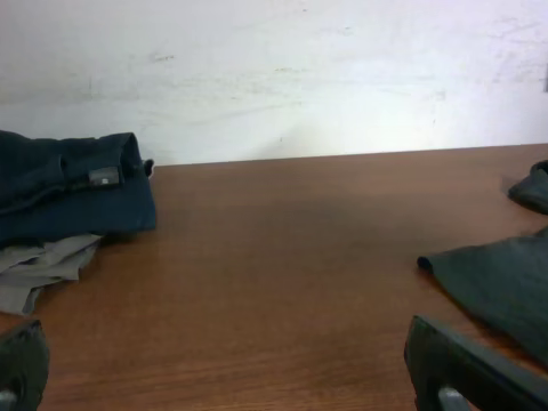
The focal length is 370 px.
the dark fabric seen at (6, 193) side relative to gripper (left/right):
Left
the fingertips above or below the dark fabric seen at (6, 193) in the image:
Below
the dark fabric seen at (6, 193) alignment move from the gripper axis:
22 centimeters to the left, then 8 centimeters down
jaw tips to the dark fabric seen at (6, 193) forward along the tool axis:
26 centimeters
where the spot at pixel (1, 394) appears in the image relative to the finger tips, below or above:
Below
